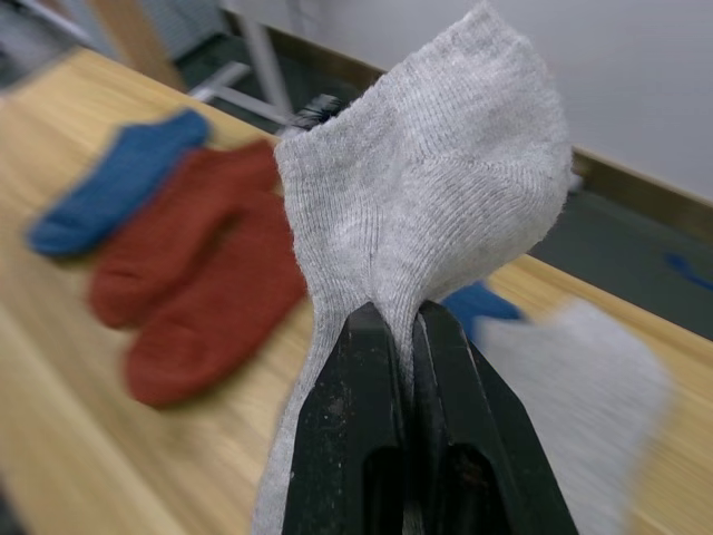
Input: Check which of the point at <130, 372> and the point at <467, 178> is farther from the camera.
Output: the point at <130, 372>
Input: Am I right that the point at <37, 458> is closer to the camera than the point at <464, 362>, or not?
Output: no
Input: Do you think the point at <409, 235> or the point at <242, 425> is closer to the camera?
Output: the point at <409, 235>
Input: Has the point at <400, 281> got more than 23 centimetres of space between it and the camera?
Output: no
